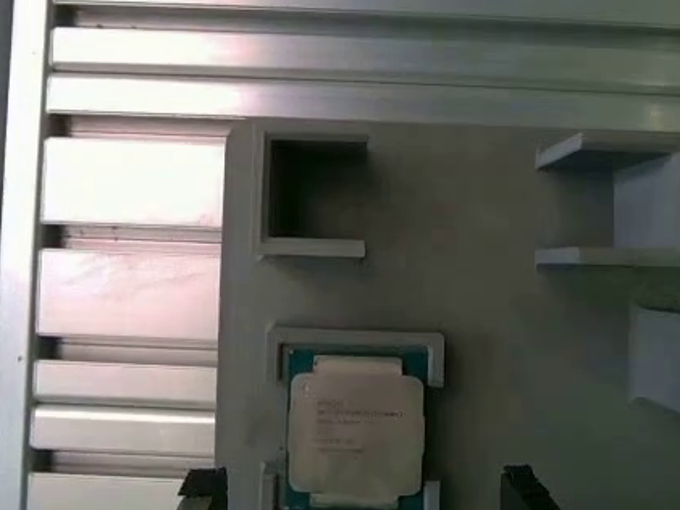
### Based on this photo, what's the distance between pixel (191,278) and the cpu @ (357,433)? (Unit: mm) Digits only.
79

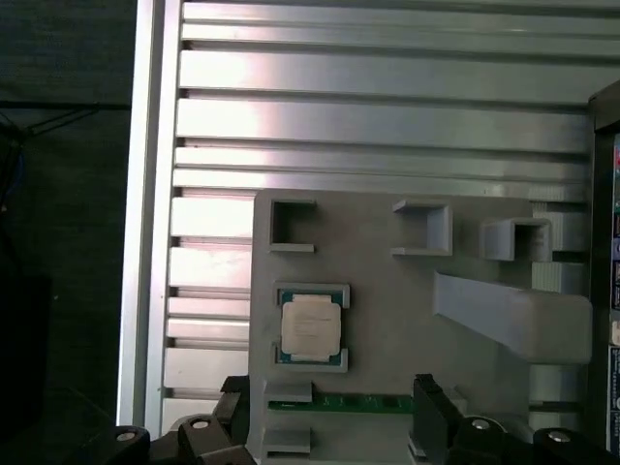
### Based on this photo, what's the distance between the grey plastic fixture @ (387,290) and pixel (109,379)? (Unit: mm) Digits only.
1128

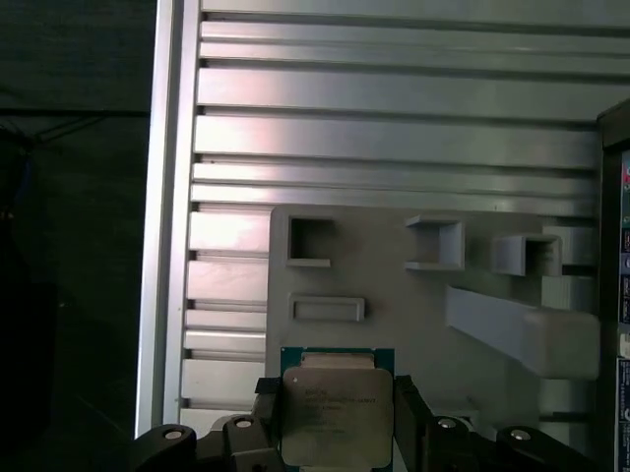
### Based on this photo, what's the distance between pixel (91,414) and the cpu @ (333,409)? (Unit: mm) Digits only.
1278

